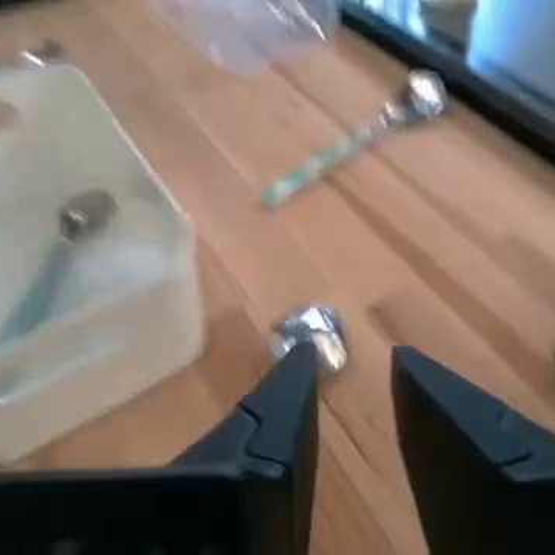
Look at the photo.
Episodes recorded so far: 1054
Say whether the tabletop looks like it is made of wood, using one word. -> Yes
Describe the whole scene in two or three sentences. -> Two black gripper fingers reach in from the bottom of the view over a light brown wooden surface, with a small shiny silver object near them. A pale, translucent bin on the left has a spoon-like utensil in it, and another spoon with a green and white handle lies on the wood toward the upper right. Clear plastic and a dark-edged object are partly visible along the top.
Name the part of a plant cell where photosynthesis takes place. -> The chloroplast
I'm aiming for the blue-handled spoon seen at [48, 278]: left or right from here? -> left
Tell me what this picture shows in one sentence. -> A black two-fingered gripper is held over a wooden surface with a crumpled silvery object, a spoon with a patterned handle and a pale plastic bin on it.
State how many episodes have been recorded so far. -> 1054 episodes
